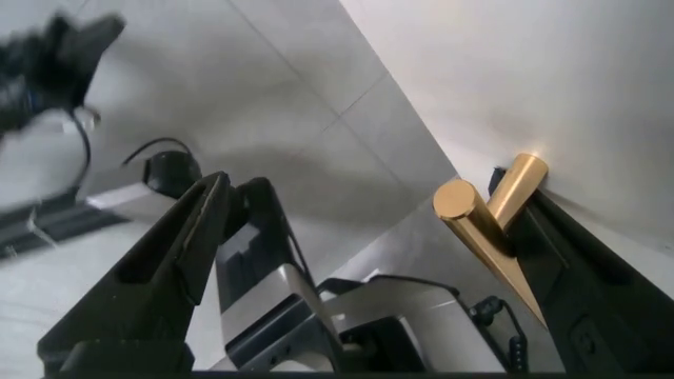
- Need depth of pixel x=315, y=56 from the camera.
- about 62.2 centimeters
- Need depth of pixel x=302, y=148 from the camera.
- about 75.1 centimeters
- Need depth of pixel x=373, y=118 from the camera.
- about 72.9 centimeters
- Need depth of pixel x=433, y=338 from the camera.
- about 69.4 centimeters
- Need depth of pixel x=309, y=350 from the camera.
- about 48.7 centimeters
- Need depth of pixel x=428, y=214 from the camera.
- about 93.7 centimeters
